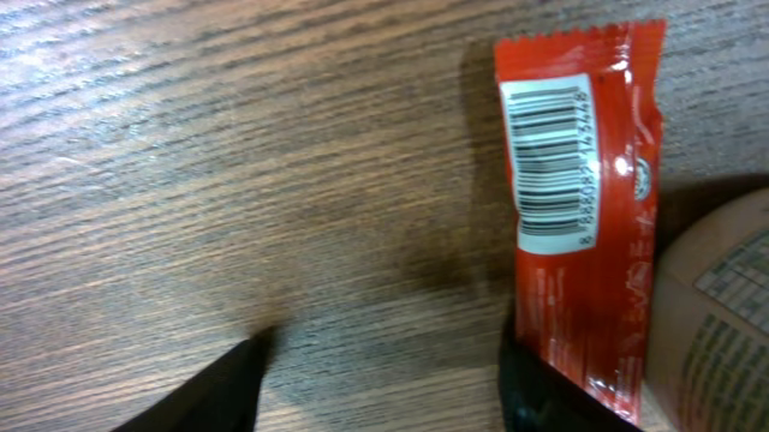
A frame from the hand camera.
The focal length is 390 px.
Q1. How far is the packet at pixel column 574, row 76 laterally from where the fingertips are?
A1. Right 3.3 cm

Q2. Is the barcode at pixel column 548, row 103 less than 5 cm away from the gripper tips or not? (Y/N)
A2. N

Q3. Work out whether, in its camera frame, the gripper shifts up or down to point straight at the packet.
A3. Up

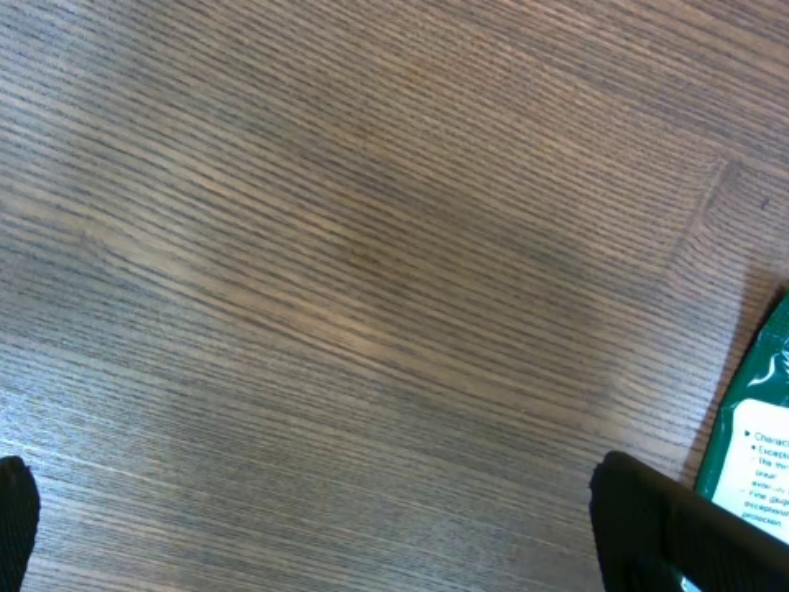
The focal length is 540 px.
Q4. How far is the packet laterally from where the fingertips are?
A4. Right 15.6 cm

